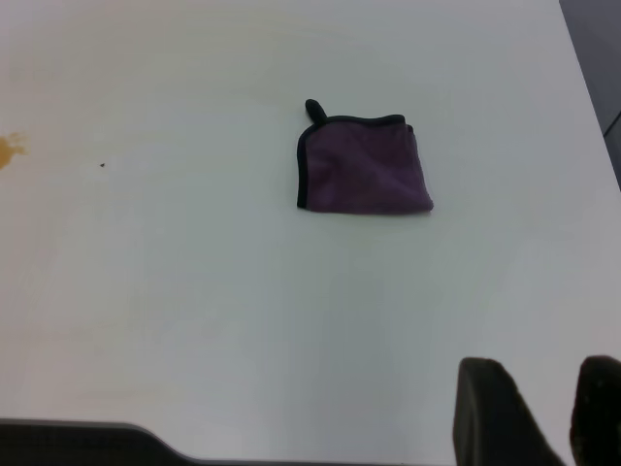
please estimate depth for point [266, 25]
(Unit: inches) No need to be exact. about 27 inches
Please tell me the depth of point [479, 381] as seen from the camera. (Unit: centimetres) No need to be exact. about 11 centimetres
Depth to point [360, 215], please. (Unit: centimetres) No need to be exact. about 56 centimetres
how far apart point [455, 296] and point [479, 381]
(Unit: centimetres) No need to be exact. about 43 centimetres
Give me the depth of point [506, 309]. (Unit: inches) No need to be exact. about 21 inches
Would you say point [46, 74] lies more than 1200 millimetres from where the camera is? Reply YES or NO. NO
